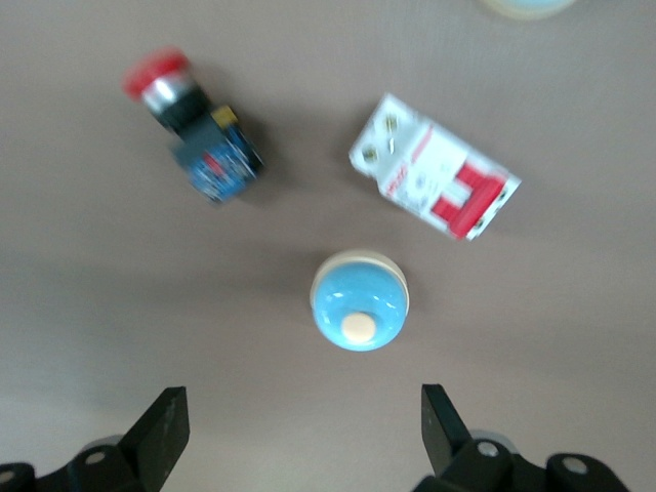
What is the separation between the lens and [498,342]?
274mm

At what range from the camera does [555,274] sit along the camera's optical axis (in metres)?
0.251

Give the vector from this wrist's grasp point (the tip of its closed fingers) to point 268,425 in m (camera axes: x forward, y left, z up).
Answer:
(0.160, 0.040, -0.086)

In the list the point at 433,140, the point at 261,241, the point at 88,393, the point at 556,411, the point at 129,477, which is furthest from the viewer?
the point at 88,393

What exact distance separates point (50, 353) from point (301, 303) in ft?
0.703

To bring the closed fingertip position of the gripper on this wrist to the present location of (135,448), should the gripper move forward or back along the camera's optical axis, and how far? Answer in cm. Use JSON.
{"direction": "back", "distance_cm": 5.1}

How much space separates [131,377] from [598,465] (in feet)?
1.056

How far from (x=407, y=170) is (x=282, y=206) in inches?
4.00

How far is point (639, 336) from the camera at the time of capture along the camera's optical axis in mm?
261

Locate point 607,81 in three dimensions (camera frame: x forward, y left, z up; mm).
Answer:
(208, -147, 88)

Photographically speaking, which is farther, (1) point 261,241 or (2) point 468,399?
(2) point 468,399

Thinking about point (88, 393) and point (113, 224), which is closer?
point (113, 224)

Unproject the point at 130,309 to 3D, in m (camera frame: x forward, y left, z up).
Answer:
(0.293, 0.148, -0.046)

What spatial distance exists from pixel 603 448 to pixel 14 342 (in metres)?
0.467

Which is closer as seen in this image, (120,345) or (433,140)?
(433,140)

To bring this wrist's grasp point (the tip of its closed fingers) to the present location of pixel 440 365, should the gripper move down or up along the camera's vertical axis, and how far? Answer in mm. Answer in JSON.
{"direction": "down", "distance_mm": 25}

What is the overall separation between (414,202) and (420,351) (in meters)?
0.143

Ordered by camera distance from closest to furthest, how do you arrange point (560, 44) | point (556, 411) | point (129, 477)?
point (129, 477) < point (560, 44) < point (556, 411)

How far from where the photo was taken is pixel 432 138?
0.554 ft

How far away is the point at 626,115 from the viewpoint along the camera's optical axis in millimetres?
213

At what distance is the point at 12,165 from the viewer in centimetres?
25.9

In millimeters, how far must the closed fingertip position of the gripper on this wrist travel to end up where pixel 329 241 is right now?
114

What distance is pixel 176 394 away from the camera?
141 mm

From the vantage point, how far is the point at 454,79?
0.706 ft

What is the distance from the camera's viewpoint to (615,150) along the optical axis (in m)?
0.221

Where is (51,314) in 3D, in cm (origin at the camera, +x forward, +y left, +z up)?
(30.2, 21.4, -5.1)

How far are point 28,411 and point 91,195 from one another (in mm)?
223
